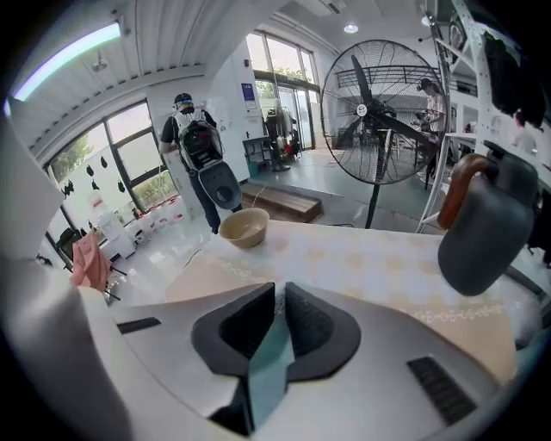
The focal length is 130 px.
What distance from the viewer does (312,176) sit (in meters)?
2.094

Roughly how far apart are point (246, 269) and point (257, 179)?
240.1 cm

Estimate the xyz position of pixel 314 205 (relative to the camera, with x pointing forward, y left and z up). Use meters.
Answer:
(1.463, -0.418, 0.157)

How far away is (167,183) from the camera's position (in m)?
2.119

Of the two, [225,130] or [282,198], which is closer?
[282,198]

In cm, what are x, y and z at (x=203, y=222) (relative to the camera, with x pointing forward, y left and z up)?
(198.2, 124.0, -6.1)

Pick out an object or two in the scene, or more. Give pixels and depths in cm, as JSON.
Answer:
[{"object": "person", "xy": [169, 131], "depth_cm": 80.2}]

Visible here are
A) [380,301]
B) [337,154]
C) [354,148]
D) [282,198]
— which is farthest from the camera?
[282,198]

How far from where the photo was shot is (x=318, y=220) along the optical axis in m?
1.454

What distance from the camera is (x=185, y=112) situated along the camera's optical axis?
2.632ft

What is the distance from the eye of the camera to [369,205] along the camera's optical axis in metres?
0.828

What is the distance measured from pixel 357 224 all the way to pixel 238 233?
1.291 meters

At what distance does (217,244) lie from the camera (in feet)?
1.034

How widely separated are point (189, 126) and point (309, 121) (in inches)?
187.10

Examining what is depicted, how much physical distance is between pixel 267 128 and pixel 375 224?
124.33 inches

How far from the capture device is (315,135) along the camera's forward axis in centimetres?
433.8

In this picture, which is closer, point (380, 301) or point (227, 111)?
point (380, 301)

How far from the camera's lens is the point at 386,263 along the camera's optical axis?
0.188 meters
